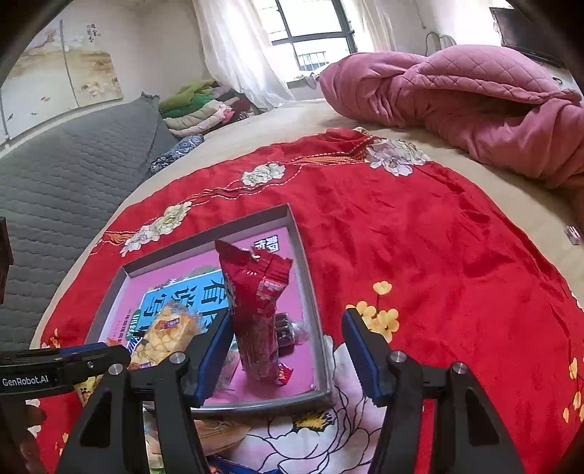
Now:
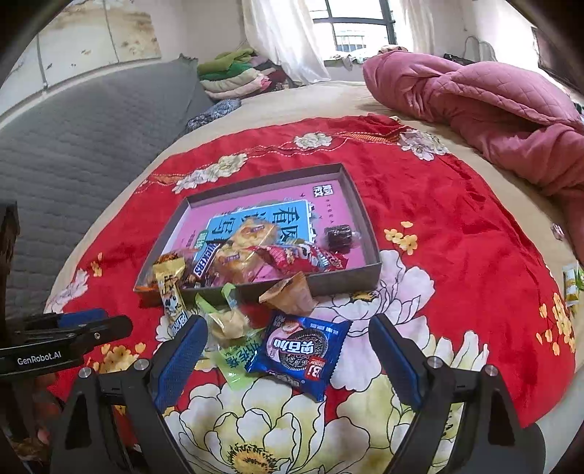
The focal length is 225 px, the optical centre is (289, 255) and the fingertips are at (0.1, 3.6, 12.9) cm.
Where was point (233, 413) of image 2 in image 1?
out of view
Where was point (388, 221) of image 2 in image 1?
[352, 287]
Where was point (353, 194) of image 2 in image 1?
[300, 252]
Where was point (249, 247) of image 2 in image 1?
[162, 352]
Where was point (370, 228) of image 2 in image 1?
[316, 315]
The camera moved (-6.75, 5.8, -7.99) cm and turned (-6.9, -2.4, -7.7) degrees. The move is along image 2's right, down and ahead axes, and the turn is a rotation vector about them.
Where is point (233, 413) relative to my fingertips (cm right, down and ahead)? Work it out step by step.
In image 1: out of view, so can't triangulate
Depth by eye ≈ 15.0 cm
Right of the camera ≈ -4.8 cm
Down from the camera ≈ 13.4 cm
Offset = (right, down, depth) - fingertips = (-4.8, 13.4, 15.0) - (0.1, 3.6, 12.9) = (-4.9, 9.8, 2.1) cm
Between the fingers? no
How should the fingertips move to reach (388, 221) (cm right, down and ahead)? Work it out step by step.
In image 1: (352, 287)
Lens distortion: too large to triangulate
Depth by eye ≈ 27.0 cm
Right of the camera ≈ 12.8 cm
Down from the camera ≈ -4.4 cm
Offset = (right, down, depth) - fingertips = (12.8, -4.4, 27.0) - (0.1, 3.6, 12.9) = (12.7, -8.0, 14.1) cm
Between the fingers? no
